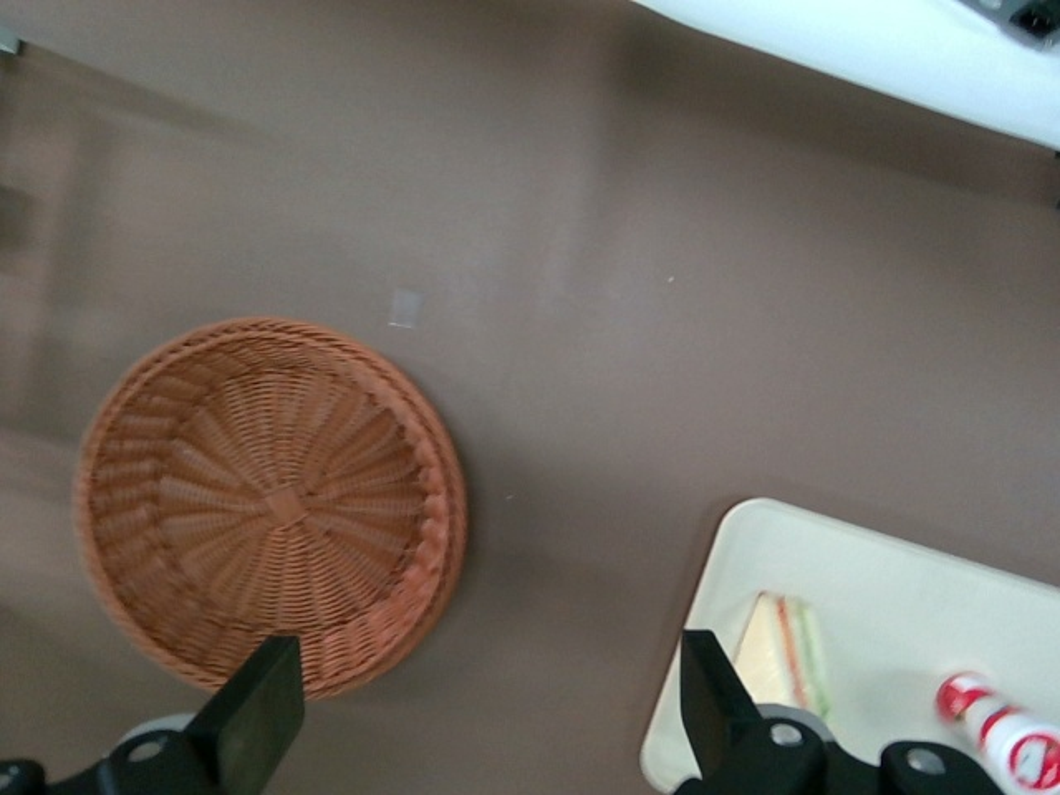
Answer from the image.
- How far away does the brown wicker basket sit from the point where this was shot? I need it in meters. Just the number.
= 0.520
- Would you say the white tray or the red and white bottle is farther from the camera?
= white tray
